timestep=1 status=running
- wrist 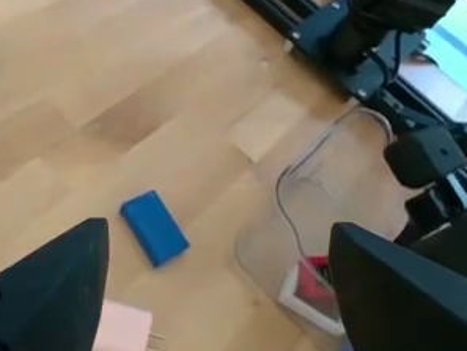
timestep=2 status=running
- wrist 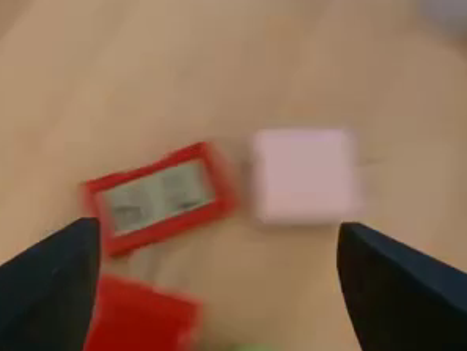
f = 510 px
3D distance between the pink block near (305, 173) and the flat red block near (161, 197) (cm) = 6.5
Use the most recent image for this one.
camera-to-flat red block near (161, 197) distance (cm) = 22.7
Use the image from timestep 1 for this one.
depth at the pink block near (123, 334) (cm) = 38.1
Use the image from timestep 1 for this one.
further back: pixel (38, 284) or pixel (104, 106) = pixel (104, 106)
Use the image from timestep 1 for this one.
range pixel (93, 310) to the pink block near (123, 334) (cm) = 30.8
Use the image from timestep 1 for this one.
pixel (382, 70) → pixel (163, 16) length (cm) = 28.7
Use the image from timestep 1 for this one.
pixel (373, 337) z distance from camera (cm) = 9.1
